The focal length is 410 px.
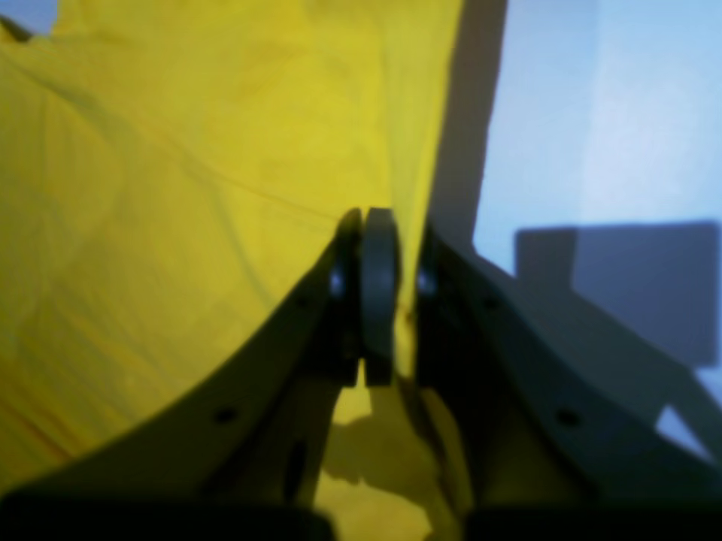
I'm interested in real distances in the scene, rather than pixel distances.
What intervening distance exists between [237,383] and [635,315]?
9.1 centimetres

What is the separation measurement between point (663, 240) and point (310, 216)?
0.102 m

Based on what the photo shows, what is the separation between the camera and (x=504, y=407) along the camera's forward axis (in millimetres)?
62

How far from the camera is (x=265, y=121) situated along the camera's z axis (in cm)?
14.5

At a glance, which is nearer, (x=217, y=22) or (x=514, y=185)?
(x=514, y=185)

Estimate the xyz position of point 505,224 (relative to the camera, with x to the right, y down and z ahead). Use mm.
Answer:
(39, -12, 108)

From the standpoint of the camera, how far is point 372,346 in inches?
3.69

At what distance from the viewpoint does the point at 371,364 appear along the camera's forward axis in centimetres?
9.6

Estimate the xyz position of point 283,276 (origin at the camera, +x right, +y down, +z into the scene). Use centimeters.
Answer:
(-2.7, 0.2, 15.0)

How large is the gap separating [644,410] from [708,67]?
7.9 centimetres

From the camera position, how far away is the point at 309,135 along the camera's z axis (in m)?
0.139

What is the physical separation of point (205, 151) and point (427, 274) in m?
0.107

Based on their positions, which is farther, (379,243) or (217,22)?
(217,22)

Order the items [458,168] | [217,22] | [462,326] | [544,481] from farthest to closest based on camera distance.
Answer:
1. [217,22]
2. [458,168]
3. [462,326]
4. [544,481]

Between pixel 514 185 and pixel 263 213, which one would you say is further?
pixel 263 213

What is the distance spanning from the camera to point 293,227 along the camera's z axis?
0.145 metres

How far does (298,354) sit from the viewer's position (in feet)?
0.231

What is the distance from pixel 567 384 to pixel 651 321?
0.165 ft

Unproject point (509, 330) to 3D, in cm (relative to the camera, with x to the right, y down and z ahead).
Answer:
(2.7, 1.1, 7.2)

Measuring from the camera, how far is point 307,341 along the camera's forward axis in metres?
0.073

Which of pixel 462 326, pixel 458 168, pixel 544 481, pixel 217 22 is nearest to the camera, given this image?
pixel 544 481

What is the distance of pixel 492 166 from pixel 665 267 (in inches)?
1.88

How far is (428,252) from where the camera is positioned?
9.7 cm
